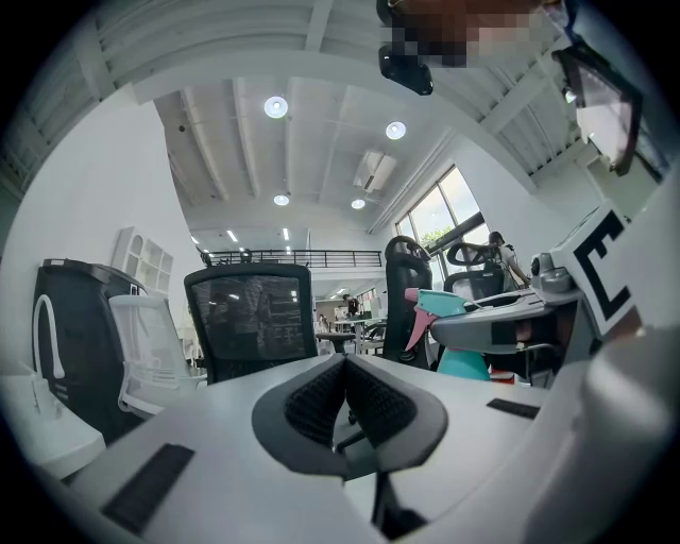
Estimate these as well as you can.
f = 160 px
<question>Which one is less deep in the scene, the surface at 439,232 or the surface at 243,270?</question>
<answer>The surface at 243,270</answer>
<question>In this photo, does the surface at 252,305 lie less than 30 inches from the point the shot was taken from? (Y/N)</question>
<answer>Y</answer>
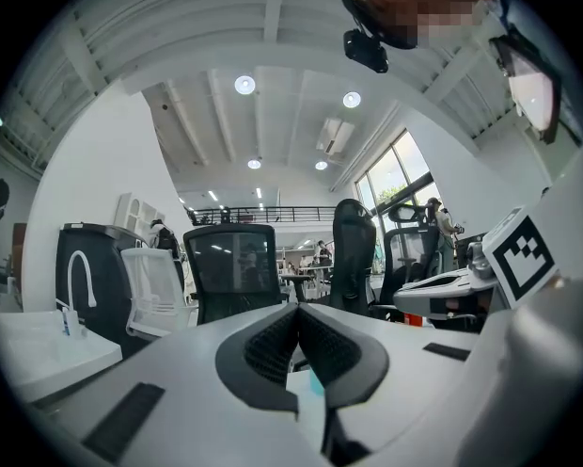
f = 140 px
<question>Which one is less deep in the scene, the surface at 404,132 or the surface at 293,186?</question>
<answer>The surface at 404,132</answer>
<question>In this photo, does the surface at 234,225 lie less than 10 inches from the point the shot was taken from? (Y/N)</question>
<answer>N</answer>
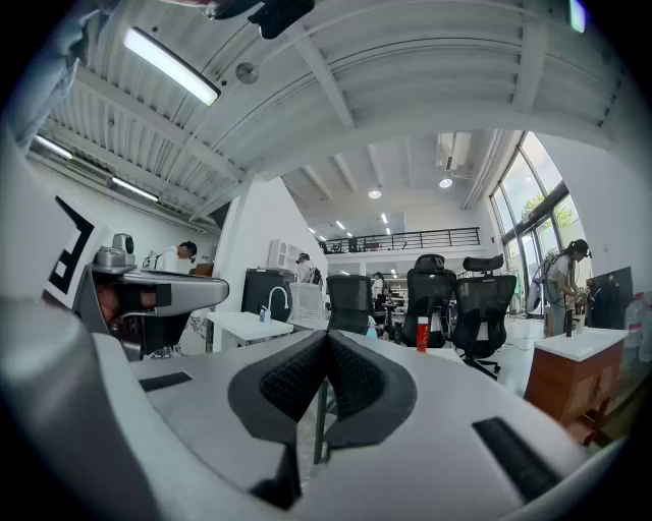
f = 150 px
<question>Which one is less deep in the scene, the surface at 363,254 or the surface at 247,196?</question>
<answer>The surface at 247,196</answer>
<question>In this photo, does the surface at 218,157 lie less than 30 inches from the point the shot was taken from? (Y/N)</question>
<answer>N</answer>
